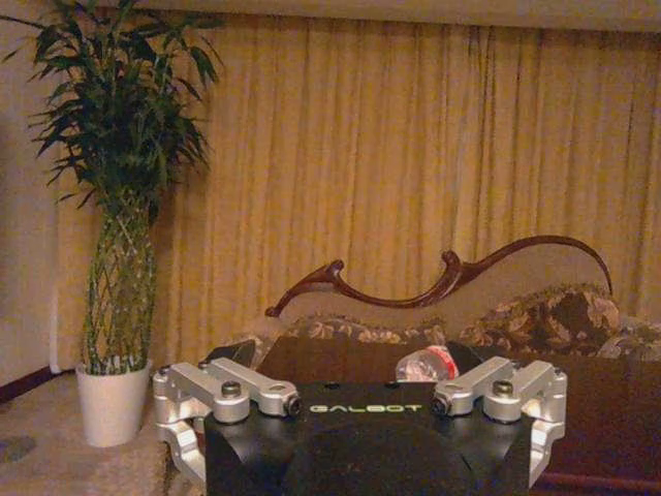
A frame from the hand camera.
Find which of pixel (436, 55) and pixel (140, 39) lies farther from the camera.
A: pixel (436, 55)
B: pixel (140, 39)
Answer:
A: pixel (436, 55)
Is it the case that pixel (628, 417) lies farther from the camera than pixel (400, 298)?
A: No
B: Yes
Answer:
A: No
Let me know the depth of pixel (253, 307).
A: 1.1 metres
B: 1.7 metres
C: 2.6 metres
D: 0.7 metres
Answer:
C: 2.6 metres
